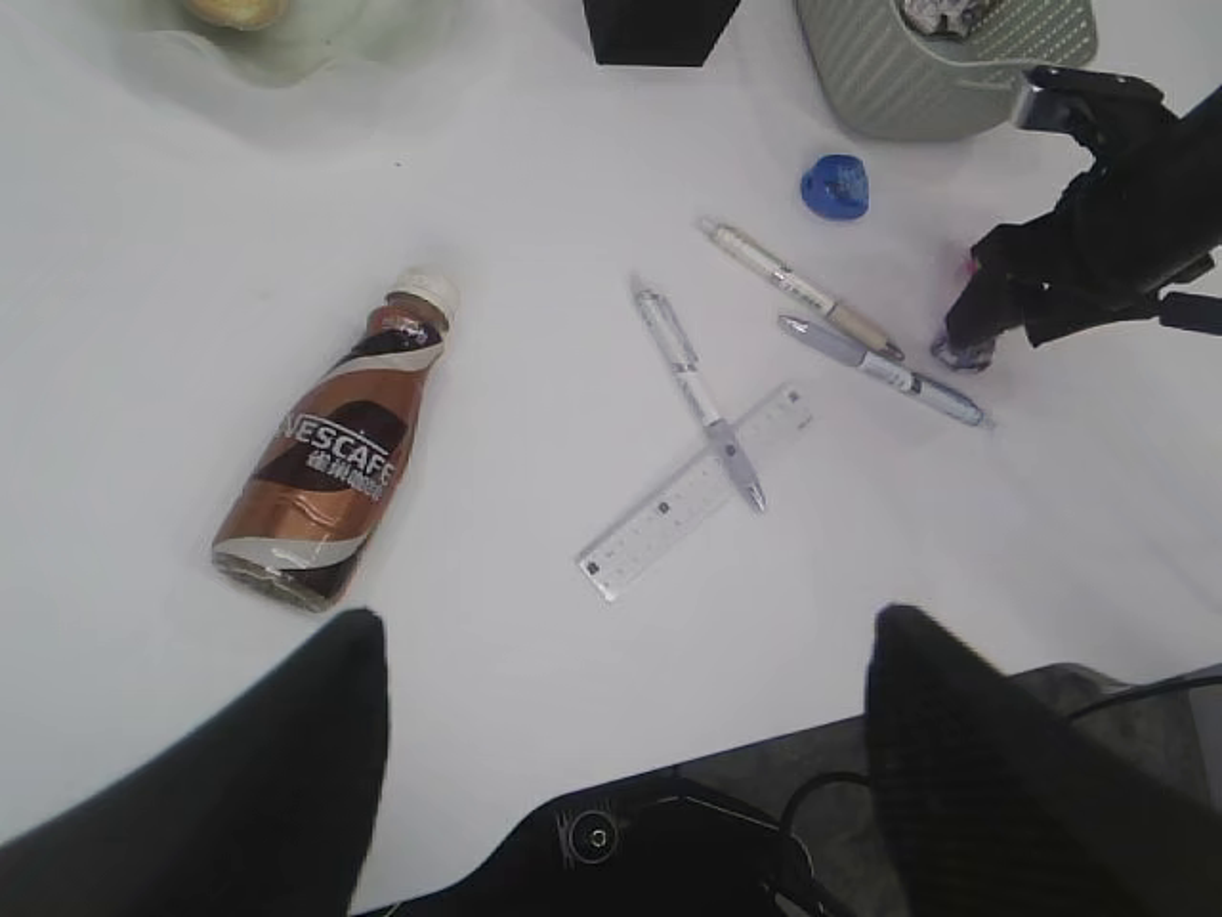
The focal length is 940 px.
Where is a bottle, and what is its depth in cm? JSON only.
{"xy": [298, 526], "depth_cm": 38.3}
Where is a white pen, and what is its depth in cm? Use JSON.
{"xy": [732, 239], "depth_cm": 54.9}
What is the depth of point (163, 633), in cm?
41.0
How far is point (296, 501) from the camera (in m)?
0.387
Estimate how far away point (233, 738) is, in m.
0.087
